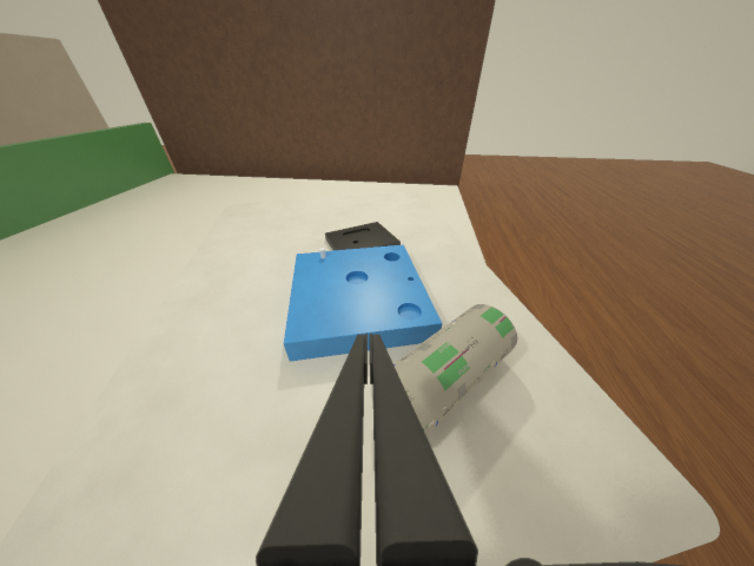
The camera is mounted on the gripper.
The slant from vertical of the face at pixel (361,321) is 90°.
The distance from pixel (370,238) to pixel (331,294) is 16 cm.
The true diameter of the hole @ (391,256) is 2 cm.
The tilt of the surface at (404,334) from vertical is 1°.
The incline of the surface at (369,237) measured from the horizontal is 3°.
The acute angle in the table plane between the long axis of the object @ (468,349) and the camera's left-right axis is 39°.
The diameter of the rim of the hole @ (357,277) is 3 cm.
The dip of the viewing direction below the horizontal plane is 39°.
